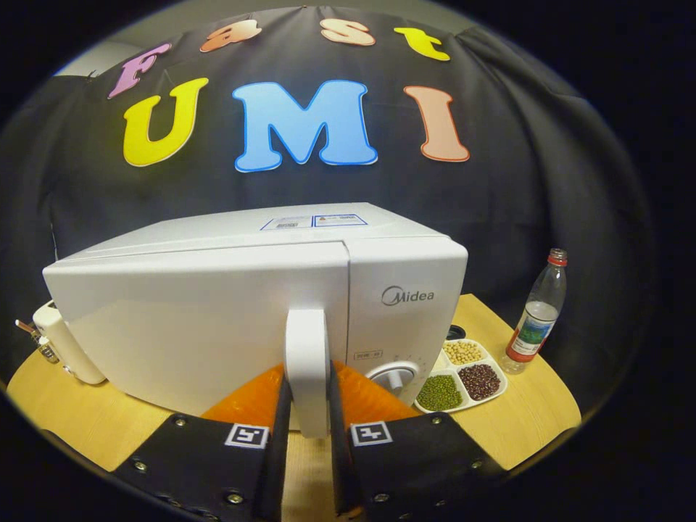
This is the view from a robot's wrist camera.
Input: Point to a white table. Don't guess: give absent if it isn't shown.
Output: absent
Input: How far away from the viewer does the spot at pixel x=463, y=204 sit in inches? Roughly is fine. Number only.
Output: 23
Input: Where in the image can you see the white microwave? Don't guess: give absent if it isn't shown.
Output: x=201, y=290
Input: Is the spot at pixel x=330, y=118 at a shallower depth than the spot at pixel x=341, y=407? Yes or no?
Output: no
